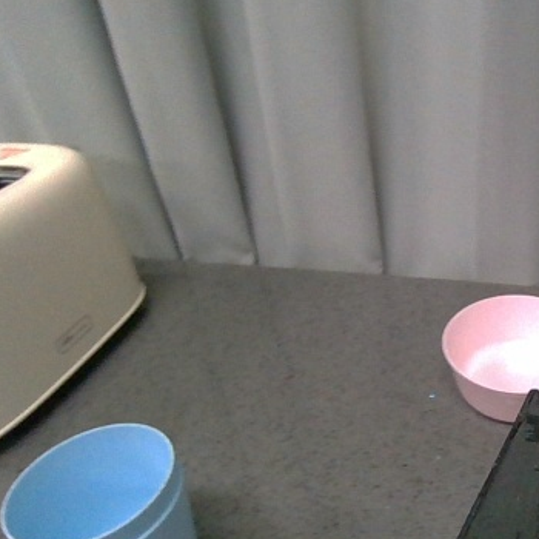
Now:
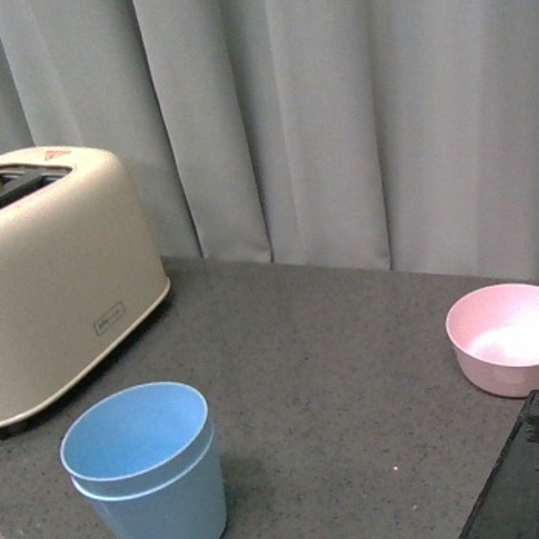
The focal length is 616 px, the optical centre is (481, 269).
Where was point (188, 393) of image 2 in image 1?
[153, 436]
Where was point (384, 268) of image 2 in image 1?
[376, 272]
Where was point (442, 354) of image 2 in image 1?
[439, 372]
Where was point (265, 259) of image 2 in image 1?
[249, 261]
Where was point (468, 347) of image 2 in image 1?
[467, 367]
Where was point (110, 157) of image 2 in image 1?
[72, 156]
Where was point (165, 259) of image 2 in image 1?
[139, 262]
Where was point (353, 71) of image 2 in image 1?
[341, 61]
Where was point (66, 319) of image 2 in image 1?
[25, 338]
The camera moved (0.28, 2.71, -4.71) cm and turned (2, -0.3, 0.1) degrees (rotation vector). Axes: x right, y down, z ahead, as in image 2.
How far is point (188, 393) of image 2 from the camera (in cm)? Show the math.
Match in image 1: (153, 436)
Lens distortion: small
Corrected for the turn = (153, 436) rotated by (-2, 0.3, -0.1) degrees = (154, 459)
Shift in y = 459 - 393 = 66 px
Pixels from centre = 459 - 269 = 190 px
Depth = (focal length · move down - pixels from centre · move ahead) / shift = (616 · 2.71 - 190 · (-4.71)) / 66 = (1669.36 - (-894.9)) / 66 = 2564.26 / 66 = 38.9 cm
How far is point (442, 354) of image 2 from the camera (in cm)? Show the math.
Match in image 1: (439, 372)
Lens distortion: small
Corrected for the turn = (439, 372) rotated by (-2, 0.3, -0.1) degrees = (442, 394)
Shift in y = 394 - 354 = 40 px
Pixels from centre = 394 - 269 = 125 px
Depth = (focal length · move down - pixels from centre · move ahead) / shift = (616 · 2.71 - 125 · (-4.71)) / 40 = (1669.36 - (-588.75)) / 40 = 2258.11 / 40 = 56.5 cm
